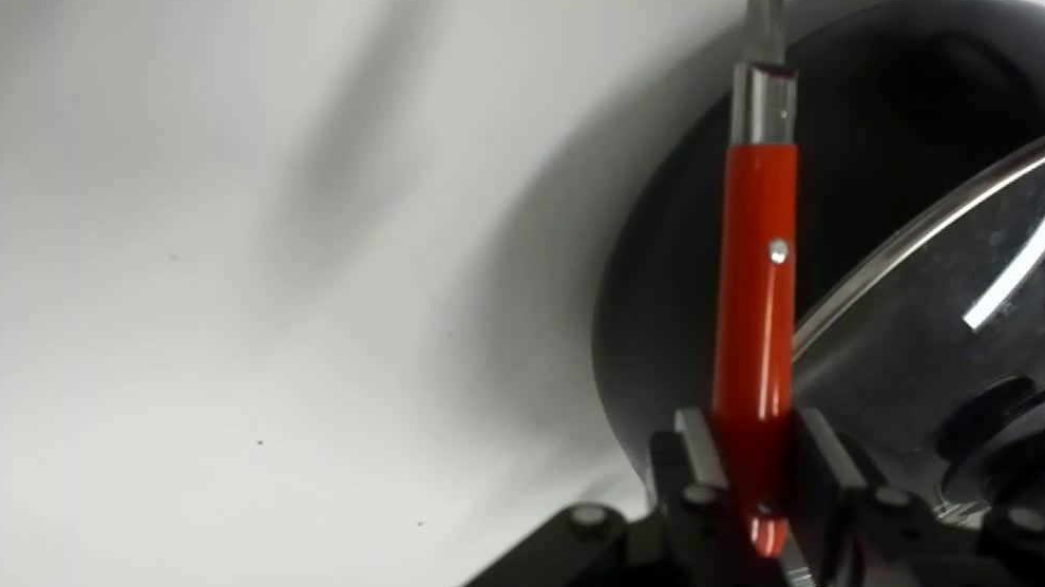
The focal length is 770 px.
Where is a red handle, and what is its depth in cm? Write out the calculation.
Location: (758, 279)
Endpoints: (716, 348), (791, 350)
Size in pixels = sqrt((791 - 716)^2 + (350 - 348)^2) = 75 px
Physical size ≈ 1.5 cm
Depth = focal length * physical size / size in pixels = 770 * 1.5 / 75 = 15.4 cm
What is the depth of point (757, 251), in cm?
15.6
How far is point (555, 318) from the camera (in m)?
0.320
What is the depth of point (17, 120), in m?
0.191
